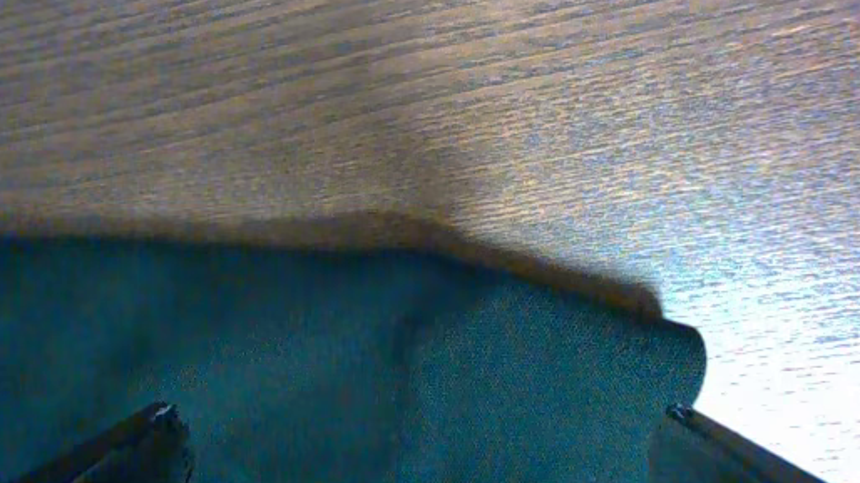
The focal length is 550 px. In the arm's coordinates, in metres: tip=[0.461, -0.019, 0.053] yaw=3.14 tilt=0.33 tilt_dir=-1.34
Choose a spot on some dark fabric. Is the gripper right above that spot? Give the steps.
Dark fabric: at (419, 398)
Going straight down, the gripper lands at: (433, 340)
Offset right in the image ≈ -0.004 m
Offset up in the image ≈ -0.017 m
Image right, in the arm's axes = (cos(yaw), sin(yaw)) = (cos(3.14), sin(3.14)) = (-1.000, 0.002)
Image up, in the arm's axes = (-sin(yaw), cos(yaw)) = (-0.002, -1.000)
Move = offset right × image right + offset up × image up = -0.004 × (-1.000, 0.002) + (-0.017) × (-0.002, -1.000) = (0.004, 0.017) m
Target = tip + move = (0.461, -0.019) + (0.004, 0.017) = (0.465, -0.002) m
Length of the move = √(0.004² + 0.017²) = 0.017 m
Lined up (within 0.02 m)? 0.017 < 0.02, so yes
